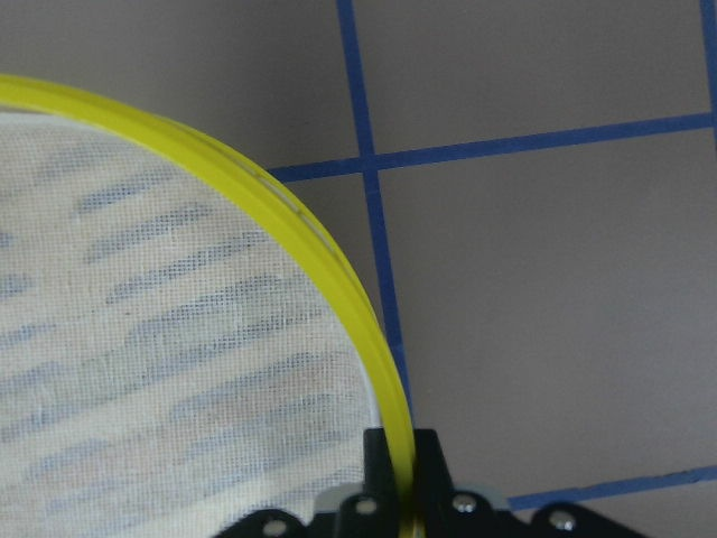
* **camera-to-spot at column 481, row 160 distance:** 34 centimeters
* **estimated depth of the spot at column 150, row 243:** 17 centimeters
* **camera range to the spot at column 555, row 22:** 33 centimeters
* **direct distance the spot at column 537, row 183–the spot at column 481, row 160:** 4 centimeters
